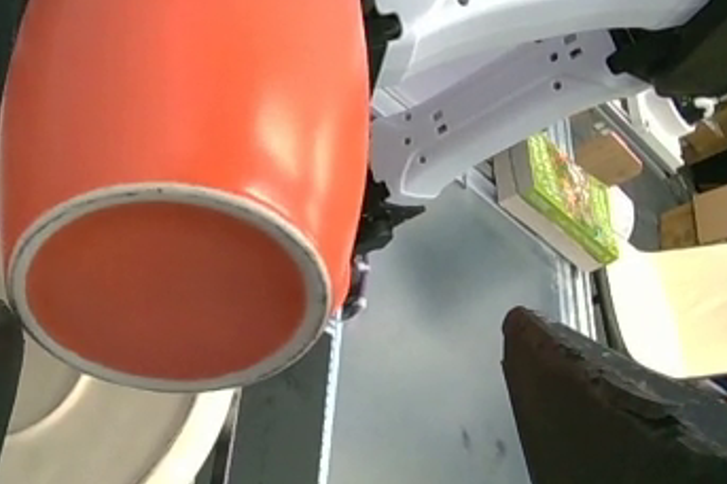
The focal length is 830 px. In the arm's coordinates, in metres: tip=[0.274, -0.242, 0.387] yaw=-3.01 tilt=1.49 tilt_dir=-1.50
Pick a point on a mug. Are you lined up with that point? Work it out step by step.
Mug: pixel (183, 119)
Going straight down, the gripper lands at: (263, 318)
Gap right in the picture ≈ -0.032 m
Gap up in the picture ≈ 0.018 m
Picture right, in the arm's axes = (cos(yaw), sin(yaw)) = (cos(-3.01), sin(-3.01)) = (-0.991, -0.131)
Picture up, in the arm's axes = (-sin(yaw), cos(yaw)) = (0.131, -0.991)
Move = gap right * picture right + gap up * picture up = -0.032 * (-0.991, -0.131) + 0.018 * (0.131, -0.991) = (0.034, -0.014) m
New position = tip + move = (0.274, -0.242) + (0.034, -0.014) = (0.308, -0.256) m
Length of the move = sqrt(0.034^2 + (-0.014)^2) = 0.037 m
Lined up (within 0.02 m)? 0.037 >= 0.02, so no
